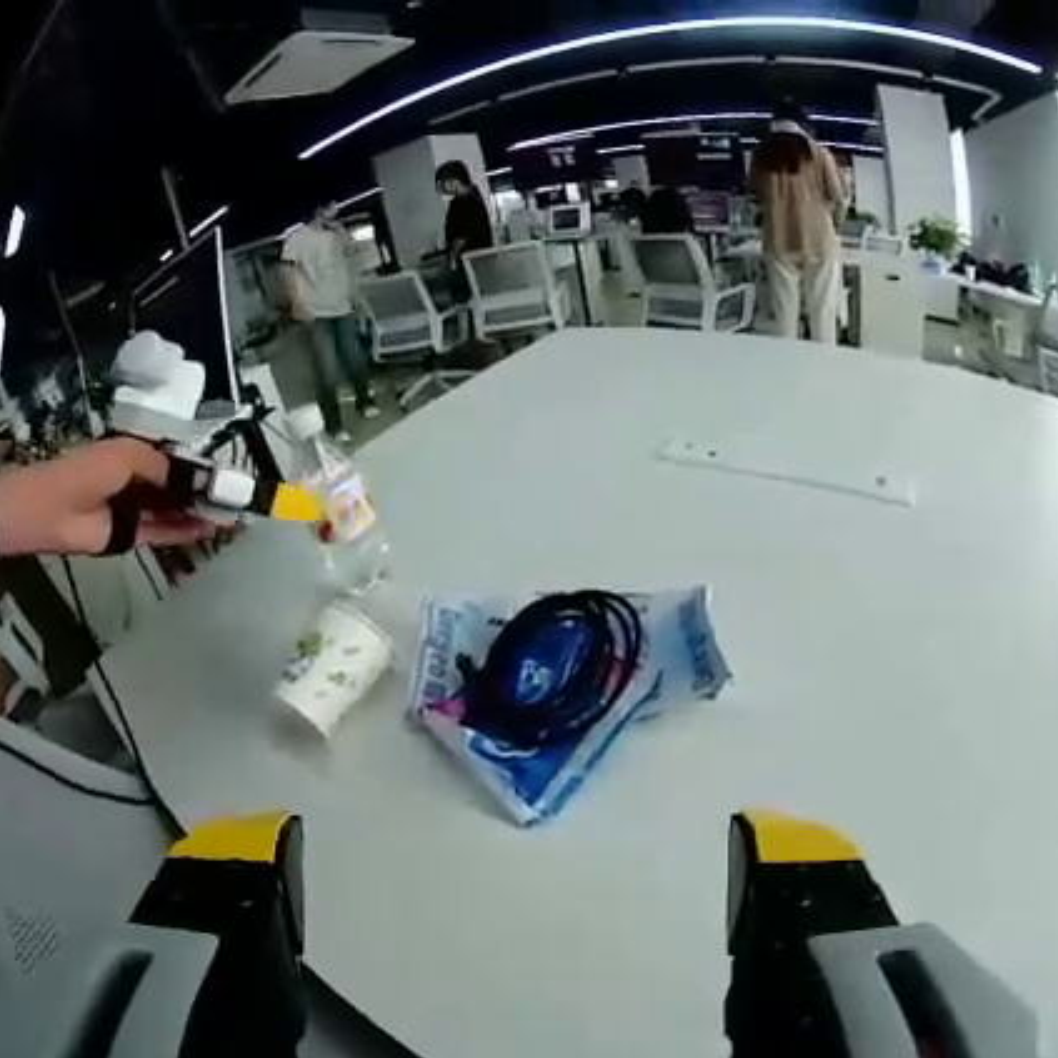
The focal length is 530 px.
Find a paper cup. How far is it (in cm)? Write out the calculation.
Pixel: (343, 651)
Edges: (299, 640), (363, 692)
Span in the image = sqrt((363 - 299)**2 + (692 - 640)**2) = 82 px
Actual span ~ 5.6 cm
Distance from the camera = focal length * actual span / span in the image = 530 * 5.6 / 82 = 36.2 cm
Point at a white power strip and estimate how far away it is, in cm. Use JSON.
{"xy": [744, 461], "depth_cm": 52.3}
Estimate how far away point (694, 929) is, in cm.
20.4
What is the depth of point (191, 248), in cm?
49.5
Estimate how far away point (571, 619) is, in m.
0.335
